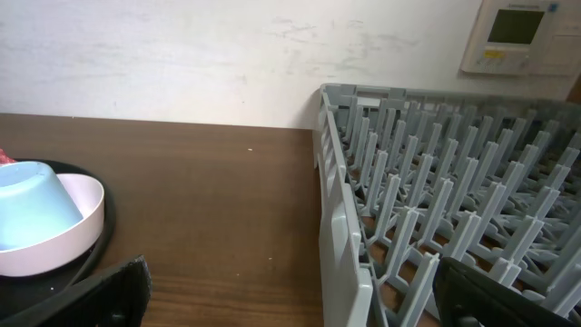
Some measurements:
(1) Left or right: where is the white bowl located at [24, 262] relative to the jaws?
Solution: left
(2) For alignment with the light-blue cup, would you move the gripper left or right?
Solution: left
(3) find the forward offset of the white bowl from the fingertips along the gripper's axis
Report lengths in m.
Solution: 0.125 m
(4) if the hand moves 0.6 m straight ahead, does it still fall short of the dishwasher rack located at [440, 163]
Write 1 for yes and 0 for no.
Solution: 0
(5) Along the line the hand is pointing, how far ahead of the fingertips does the light-blue cup lie? Report lengths in m.
Solution: 0.149 m
(6) Lateral offset, tool tip to the dishwasher rack? Report lengths in m.
Solution: right by 0.215 m
